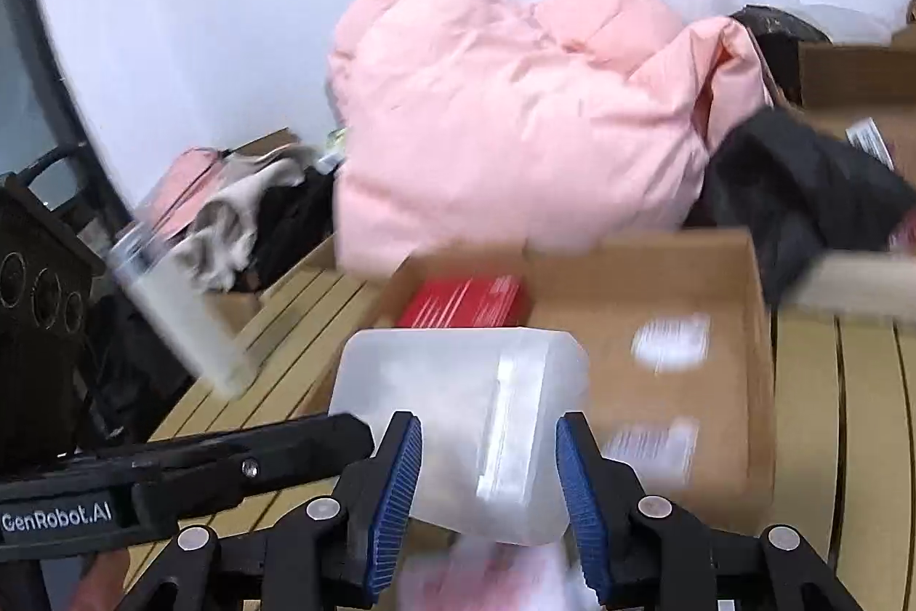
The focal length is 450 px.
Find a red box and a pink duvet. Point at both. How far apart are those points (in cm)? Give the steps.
Red box: pixel (453, 302), depth ~ 39.5 cm
Pink duvet: pixel (566, 121), depth ~ 33.4 cm
Difference in the image plane ~ 17.2 cm
Depth difference = 39.5 - 33.4 = 6.1 cm
Total distance = sqrt(difference in the image plane**2 + depth difference**2) = sqrt(17.2**2 + 6.1**2) = 18.2 cm
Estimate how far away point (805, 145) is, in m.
0.273
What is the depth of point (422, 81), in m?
0.381
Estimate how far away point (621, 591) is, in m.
0.061
